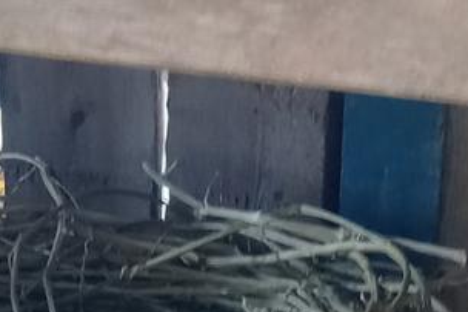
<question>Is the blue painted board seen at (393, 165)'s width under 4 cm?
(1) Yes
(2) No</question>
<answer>(2)</answer>
